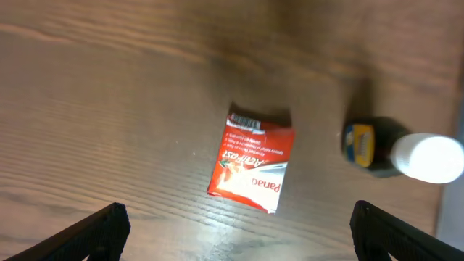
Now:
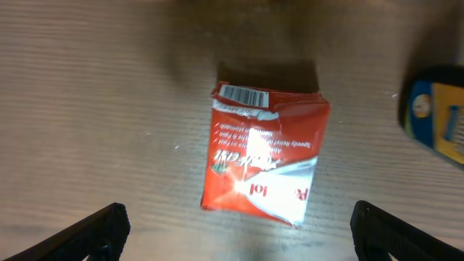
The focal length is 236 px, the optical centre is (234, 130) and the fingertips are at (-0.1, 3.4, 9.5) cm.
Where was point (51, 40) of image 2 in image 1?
[128, 75]
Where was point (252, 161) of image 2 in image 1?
[246, 160]
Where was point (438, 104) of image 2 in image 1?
[355, 135]
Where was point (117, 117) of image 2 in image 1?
[157, 129]
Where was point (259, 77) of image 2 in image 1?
[255, 113]
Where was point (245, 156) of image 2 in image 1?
[242, 156]
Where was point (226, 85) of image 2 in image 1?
[235, 113]
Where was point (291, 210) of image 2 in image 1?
[268, 199]
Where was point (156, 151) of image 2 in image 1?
[179, 156]
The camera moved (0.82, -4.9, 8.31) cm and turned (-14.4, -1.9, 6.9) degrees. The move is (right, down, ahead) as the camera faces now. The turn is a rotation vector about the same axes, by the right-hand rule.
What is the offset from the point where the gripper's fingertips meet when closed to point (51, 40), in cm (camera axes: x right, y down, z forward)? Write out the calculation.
Same point in image 1: (128, 75)
Lens distortion: small
Without the rotation = (128, 75) rotated by (14.4, 1.9, -6.9) degrees = (118, 23)
Disparity in x = 118 − 51 = 67 px
Pixels from centre = 118 − 234 = -116 px
Depth = (focal length × move right − pixels from centre × move ahead) / disparity = (236 × 0.82 − (-116) × 8.31) / 67 = (193.52 − (-963.96)) / 67 = 1157.48 / 67 = 17.3 cm
Right of the camera ≈ -13.6 cm
Down from the camera ≈ -6.7 cm
From the fingertips = (right, down, depth) − fingertips = (-13.6, -6.7, 17.3) − (-0.1, 3.4, 9.5) = (-13.5, -10.1, 7.8) cm
Would the fingertips close on that exact spot? no
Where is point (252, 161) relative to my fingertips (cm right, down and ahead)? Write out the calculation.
Same point in image 1: (246, 160)
Lens distortion: small
Without the rotation = (246, 160) rotated by (14.4, 1.9, -6.9) degrees = (254, 98)
Disparity in y = 98 − 161 = -63 px
Pixels from centre = 98 − 130 = -32 px
Depth = (focal length × move down − pixels from centre × move ahead) / disparity = (236 × (-4.9) − (-32) × 8.31) / (-63) = (-1156.4 − (-265.92)) / (-63) = -890.48 / (-63) = 14.1 cm
Right of the camera = (x − centre x) × depth / focal length = (252 − 234) × 14.1 / 236 = 1.1 cm
Down from the camera = (y − centre y) × depth / focal length = (161 − 130) × 14.1 / 236 = 1.9 cm
From the fingertips = (right, down, depth) − fingertips = (1.1, 1.9, 14.1) − (-0.1, 3.4, 9.5) = (1.2, -1.5, 4.6) cm
Would the fingertips close on that exact spot? no
